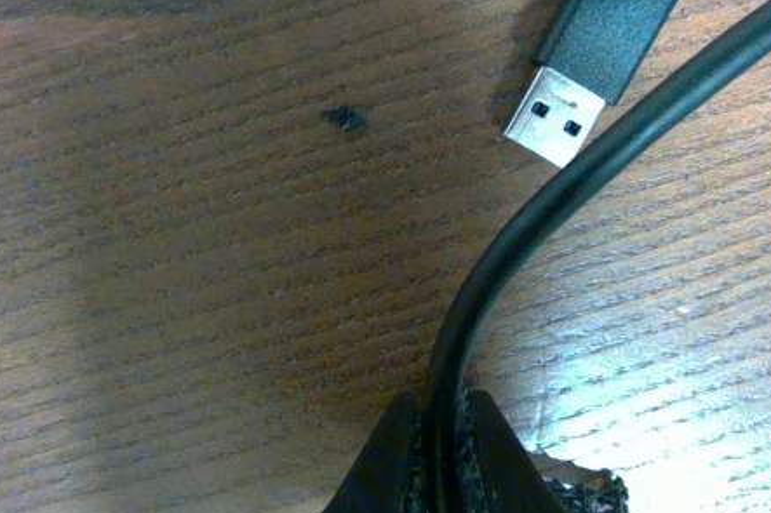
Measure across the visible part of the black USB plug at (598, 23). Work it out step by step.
Actual size ≈ 1.5 cm
Opposite edges: (565, 4), (647, 51)
Size in pixels = √((647 − 565)² + (51 − 4)²) = 95 px
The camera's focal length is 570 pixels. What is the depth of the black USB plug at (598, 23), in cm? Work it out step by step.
Distance from the camera = focal length × actual size / size in pixels = 570 × 1.5 / 95 = 9.0 cm
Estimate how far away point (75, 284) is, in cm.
9.1
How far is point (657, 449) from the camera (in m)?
0.10
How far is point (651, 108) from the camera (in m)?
0.08
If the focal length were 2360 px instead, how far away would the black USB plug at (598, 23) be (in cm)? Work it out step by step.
Distance from the camera = focal length × actual size / size in pixels = 2360 × 1.5 / 95 = 37.3 cm
